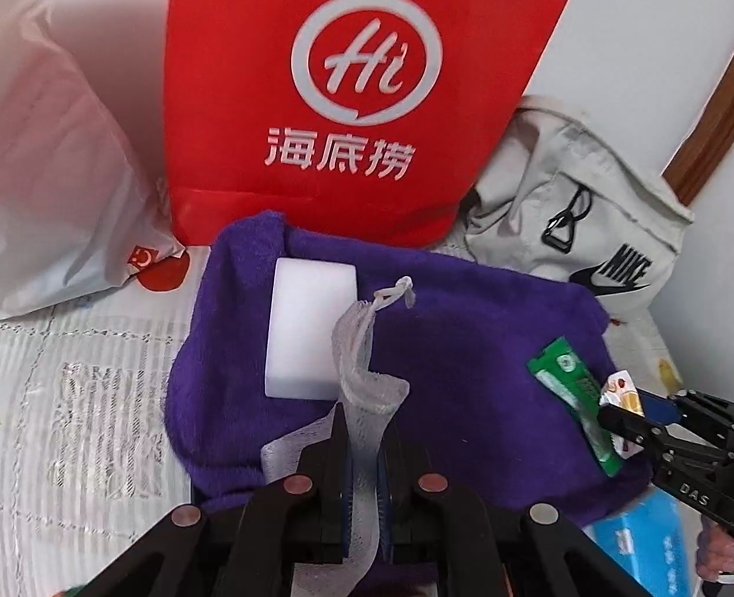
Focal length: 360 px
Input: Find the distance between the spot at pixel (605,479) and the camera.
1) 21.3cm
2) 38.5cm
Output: 1
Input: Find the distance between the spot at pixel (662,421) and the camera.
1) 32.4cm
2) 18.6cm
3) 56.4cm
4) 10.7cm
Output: 2
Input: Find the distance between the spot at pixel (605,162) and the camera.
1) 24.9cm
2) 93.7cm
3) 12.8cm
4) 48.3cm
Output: 1
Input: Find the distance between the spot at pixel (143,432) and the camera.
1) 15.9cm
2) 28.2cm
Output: 1
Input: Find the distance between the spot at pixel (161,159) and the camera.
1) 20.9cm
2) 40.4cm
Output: 1
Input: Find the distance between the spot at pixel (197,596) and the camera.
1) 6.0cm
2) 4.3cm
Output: 2
